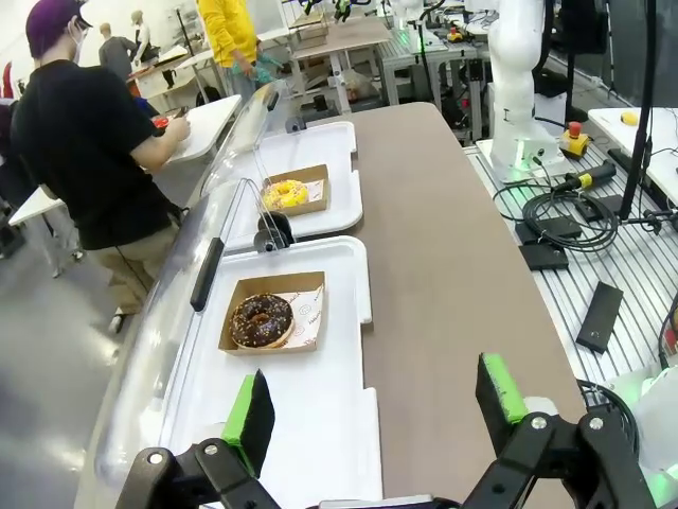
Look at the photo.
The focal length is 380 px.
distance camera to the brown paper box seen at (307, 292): 0.578 metres
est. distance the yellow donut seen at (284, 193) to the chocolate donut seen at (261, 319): 0.324 metres
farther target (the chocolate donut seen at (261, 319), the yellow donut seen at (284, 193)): The yellow donut
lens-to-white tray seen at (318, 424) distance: 0.419 metres
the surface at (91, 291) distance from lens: 2.232 metres
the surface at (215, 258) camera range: 0.376 metres
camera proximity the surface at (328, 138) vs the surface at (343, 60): The surface at (328, 138)
